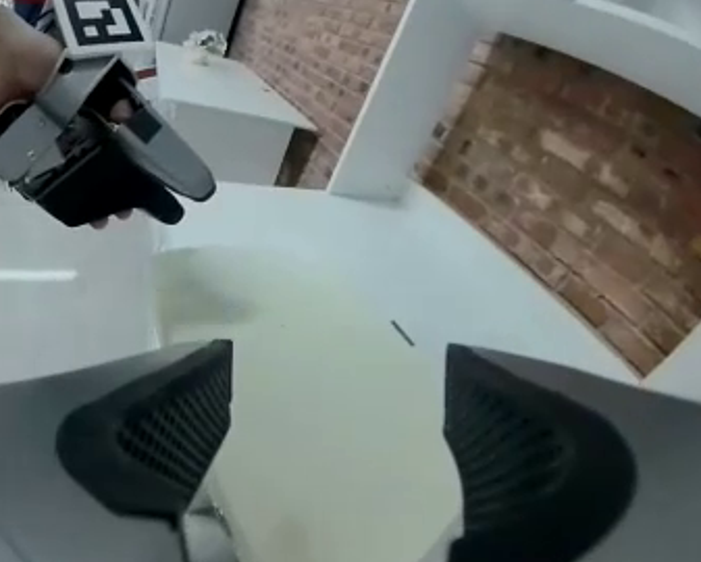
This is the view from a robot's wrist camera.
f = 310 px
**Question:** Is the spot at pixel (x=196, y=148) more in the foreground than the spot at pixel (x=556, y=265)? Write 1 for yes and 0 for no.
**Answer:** 0

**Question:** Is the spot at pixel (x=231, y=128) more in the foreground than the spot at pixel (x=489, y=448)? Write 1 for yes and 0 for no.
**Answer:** 0

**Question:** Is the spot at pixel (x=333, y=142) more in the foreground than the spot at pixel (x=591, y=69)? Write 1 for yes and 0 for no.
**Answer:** 0

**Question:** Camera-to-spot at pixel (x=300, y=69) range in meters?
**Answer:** 1.199 metres or so.

